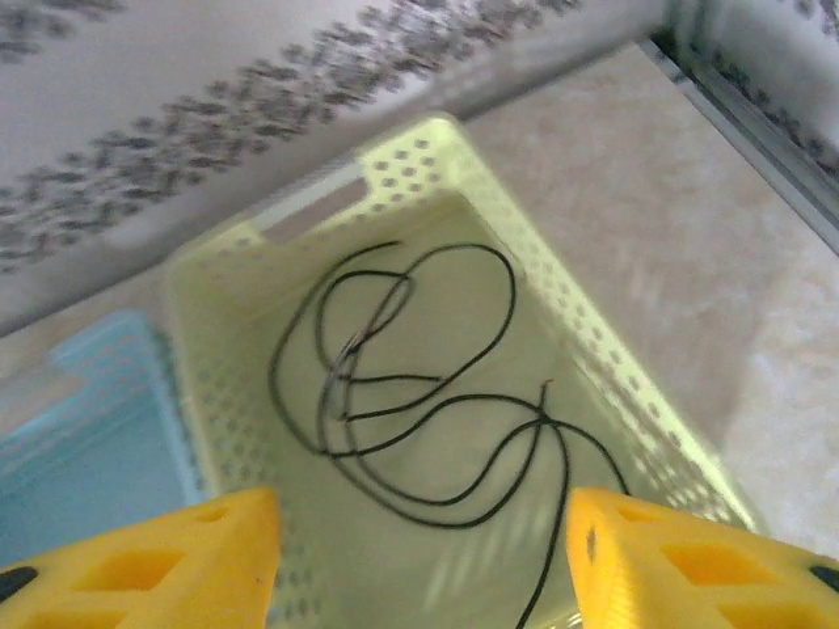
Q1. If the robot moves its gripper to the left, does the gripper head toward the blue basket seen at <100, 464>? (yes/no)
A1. Yes.

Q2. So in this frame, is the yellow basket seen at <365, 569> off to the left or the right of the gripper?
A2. left

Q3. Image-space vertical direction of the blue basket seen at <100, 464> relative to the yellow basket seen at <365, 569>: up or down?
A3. up

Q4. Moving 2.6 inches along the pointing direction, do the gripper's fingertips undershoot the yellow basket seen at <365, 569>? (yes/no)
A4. Yes.

